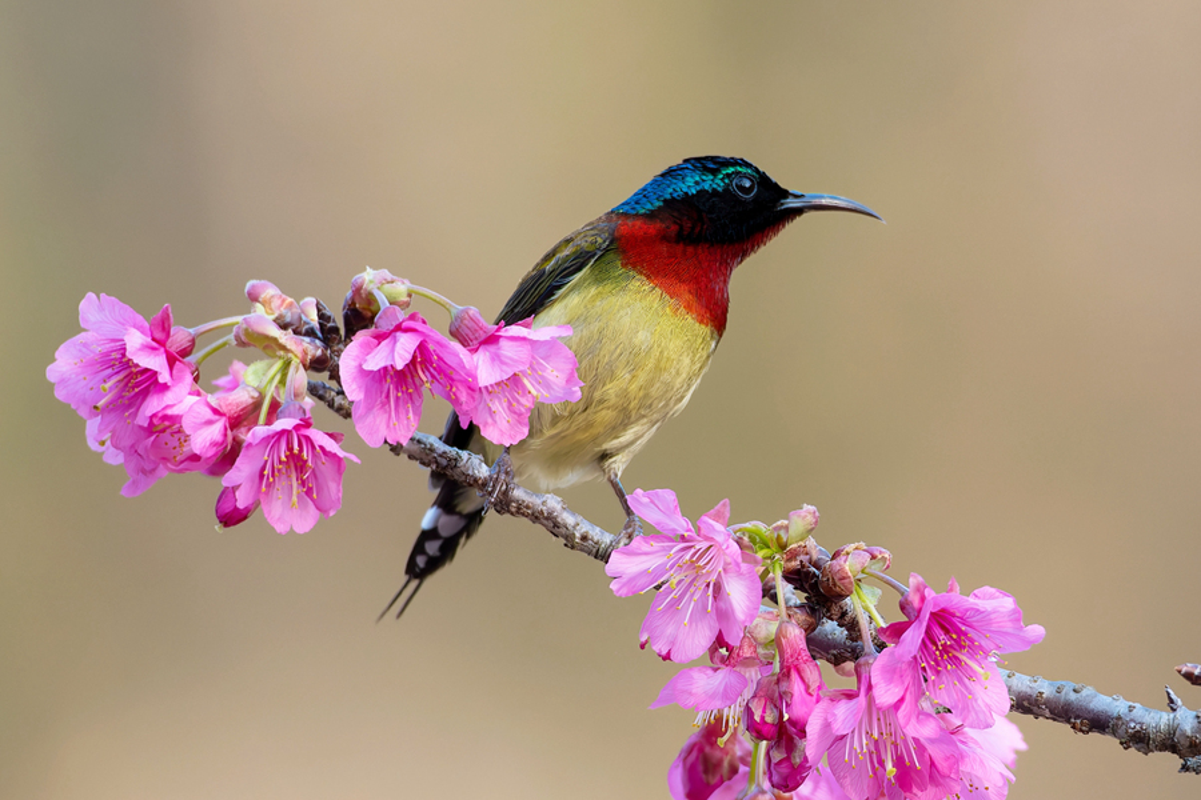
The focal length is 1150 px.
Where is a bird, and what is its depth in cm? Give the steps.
Location: (621, 332)
Opposite edges: (380, 616), (757, 168)
Apparent span = √((757 - 380)² + (616 - 168)²) = 586 px
Real span ≈ 9.6 cm
Depth = focal length × real span / apparent span = 1150 × 9.6 / 586 = 18.8 cm
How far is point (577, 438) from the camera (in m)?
0.187
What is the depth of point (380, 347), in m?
0.124
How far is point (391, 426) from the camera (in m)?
0.125
